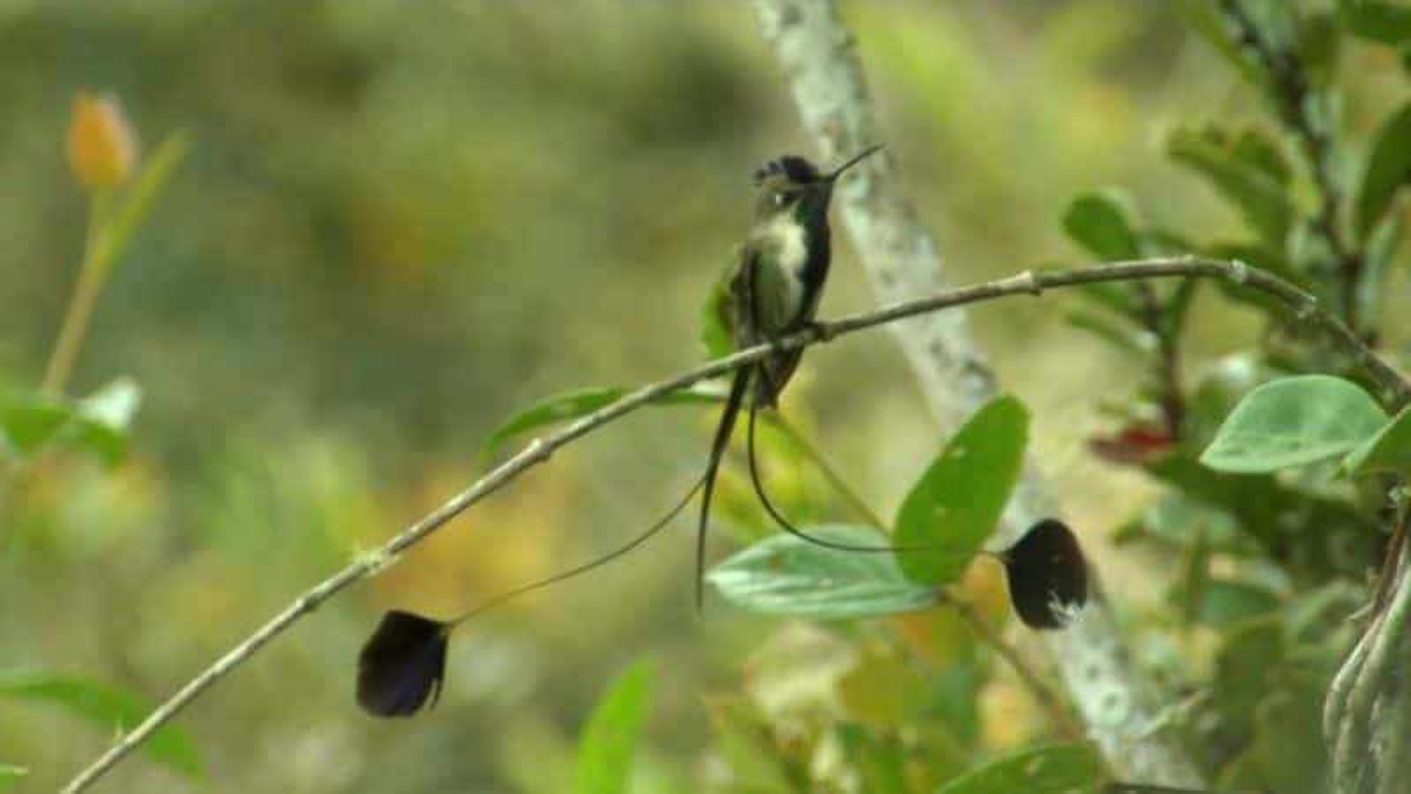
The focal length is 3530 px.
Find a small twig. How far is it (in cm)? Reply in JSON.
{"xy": [80, 300], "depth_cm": 93.0}
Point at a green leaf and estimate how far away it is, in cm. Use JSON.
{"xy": [586, 406], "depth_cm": 74.4}
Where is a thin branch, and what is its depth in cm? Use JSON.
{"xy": [951, 597], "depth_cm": 74.6}
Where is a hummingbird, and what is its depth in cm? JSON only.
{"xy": [754, 316], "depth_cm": 74.8}
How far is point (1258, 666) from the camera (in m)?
0.808
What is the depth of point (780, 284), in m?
0.740
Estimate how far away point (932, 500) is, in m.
0.719
